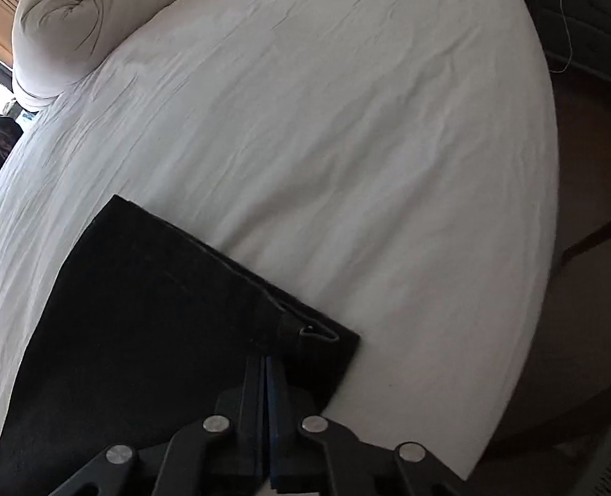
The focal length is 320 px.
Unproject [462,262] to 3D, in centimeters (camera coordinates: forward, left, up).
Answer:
(11.4, -6.2, -0.4)

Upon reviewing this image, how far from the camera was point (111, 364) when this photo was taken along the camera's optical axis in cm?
14.2

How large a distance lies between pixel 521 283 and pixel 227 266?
12.6 centimetres

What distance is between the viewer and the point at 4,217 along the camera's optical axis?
0.415 meters

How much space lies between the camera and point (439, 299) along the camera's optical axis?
11.1cm

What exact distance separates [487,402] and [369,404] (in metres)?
0.044

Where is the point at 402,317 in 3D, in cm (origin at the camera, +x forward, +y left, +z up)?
(11.3, -3.7, -2.5)

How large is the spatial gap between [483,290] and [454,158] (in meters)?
0.064

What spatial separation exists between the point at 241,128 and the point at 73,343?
18.4cm

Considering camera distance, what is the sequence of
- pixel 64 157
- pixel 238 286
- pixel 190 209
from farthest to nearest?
pixel 64 157 → pixel 190 209 → pixel 238 286

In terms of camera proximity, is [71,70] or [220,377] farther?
[71,70]

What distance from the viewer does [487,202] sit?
0.393 feet

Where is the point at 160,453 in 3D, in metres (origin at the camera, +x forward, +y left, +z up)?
(0.059, 0.034, -0.050)

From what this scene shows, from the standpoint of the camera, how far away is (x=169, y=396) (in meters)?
0.124

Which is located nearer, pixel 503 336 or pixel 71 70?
pixel 503 336

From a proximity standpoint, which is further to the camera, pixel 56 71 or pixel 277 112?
pixel 56 71

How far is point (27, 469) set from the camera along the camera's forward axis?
0.378 ft

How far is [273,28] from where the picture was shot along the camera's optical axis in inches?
10.81

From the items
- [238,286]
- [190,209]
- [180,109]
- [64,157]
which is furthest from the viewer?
[64,157]

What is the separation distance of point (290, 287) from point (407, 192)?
0.066 metres

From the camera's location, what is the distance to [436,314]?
0.109 m

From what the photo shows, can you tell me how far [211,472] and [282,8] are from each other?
0.425 meters

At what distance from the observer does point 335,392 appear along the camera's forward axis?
109mm
